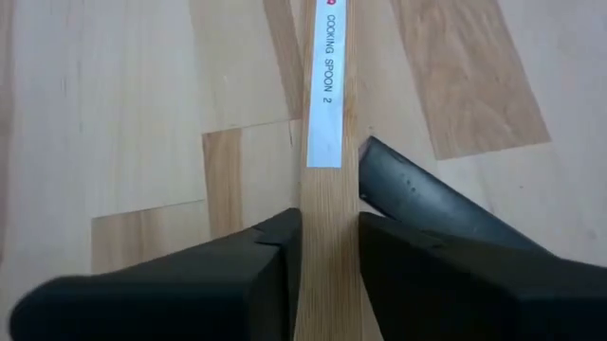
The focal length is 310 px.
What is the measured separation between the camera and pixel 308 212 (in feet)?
0.340

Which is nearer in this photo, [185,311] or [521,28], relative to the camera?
[185,311]

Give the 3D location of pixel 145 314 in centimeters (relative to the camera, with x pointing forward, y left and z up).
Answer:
(3.7, 1.9, -1.7)

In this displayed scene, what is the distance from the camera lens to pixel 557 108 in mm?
106

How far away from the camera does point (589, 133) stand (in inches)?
4.07

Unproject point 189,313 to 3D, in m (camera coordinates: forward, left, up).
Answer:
(0.036, 0.014, -0.017)

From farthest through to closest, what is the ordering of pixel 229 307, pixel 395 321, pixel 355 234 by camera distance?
pixel 355 234 → pixel 395 321 → pixel 229 307

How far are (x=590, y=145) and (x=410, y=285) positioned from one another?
0.088m

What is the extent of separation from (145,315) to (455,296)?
0.048m

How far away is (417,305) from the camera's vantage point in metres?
0.064

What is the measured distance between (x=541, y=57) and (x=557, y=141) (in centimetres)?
3.1

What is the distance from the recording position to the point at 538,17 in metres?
0.112

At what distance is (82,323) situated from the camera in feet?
0.122

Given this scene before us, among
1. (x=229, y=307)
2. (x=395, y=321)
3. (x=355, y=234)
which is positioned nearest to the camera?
(x=229, y=307)

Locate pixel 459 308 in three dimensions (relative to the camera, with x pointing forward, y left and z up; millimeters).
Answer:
(51, -26, -23)

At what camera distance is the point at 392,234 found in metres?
0.076

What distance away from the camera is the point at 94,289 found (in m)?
0.037

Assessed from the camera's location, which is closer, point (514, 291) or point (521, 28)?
point (514, 291)

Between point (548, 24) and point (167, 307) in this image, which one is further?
point (548, 24)

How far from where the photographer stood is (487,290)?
45 mm

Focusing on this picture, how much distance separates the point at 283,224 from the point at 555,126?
0.100 metres

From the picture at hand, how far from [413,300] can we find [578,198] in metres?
0.078
